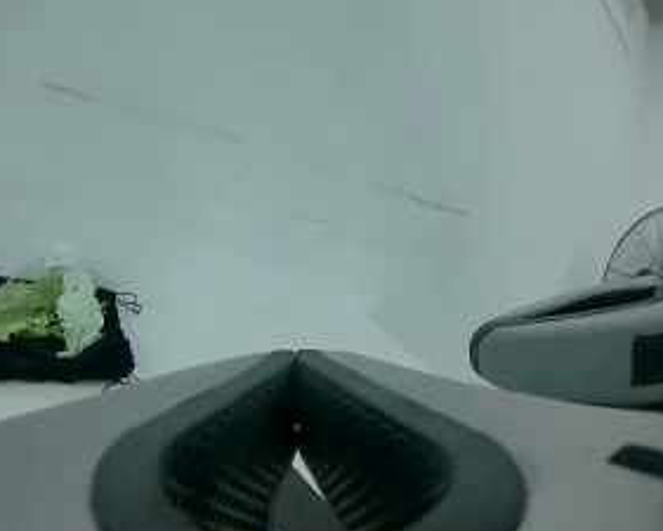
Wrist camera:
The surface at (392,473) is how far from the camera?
approx. 7.9 cm
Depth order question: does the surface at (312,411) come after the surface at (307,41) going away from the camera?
no
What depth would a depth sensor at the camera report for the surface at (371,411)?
approx. 8.5 cm
